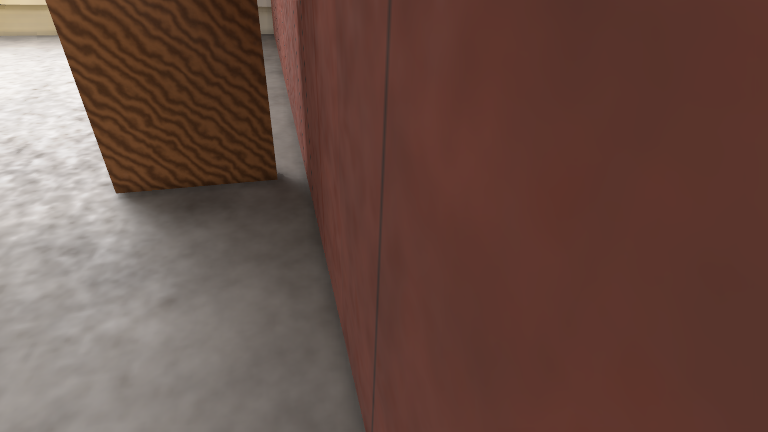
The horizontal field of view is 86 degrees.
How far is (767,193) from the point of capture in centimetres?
8.4

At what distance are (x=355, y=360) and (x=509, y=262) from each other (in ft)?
1.988

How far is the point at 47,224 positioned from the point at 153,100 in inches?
17.91

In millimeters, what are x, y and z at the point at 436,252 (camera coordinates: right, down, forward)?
(35, 24, 275)

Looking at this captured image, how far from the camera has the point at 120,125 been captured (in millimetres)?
1212

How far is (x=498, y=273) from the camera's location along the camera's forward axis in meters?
0.196

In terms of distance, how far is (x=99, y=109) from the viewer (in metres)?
1.176

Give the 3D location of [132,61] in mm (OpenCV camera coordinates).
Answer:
(-686, -422, 1133)

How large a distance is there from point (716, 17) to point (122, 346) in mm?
1001

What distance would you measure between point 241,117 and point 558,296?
1.288m

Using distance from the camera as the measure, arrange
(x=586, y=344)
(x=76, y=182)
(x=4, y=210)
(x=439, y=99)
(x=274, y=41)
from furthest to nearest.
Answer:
(x=274, y=41) > (x=76, y=182) > (x=4, y=210) > (x=439, y=99) > (x=586, y=344)

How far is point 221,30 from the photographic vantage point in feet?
3.765

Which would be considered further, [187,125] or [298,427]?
[187,125]

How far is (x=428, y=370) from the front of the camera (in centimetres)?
32.1

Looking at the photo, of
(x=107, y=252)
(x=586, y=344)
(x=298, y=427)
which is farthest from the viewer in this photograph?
(x=107, y=252)

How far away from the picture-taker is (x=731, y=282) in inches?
3.66

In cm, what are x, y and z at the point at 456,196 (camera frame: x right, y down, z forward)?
(4.1, -1.1, 23.3)

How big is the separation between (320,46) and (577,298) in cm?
68.9

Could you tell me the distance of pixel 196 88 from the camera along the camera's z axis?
1.211m

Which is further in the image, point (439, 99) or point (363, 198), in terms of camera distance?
point (363, 198)

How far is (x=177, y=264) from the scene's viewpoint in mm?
1046

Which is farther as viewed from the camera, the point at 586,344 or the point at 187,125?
the point at 187,125

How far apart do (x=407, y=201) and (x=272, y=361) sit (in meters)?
0.622
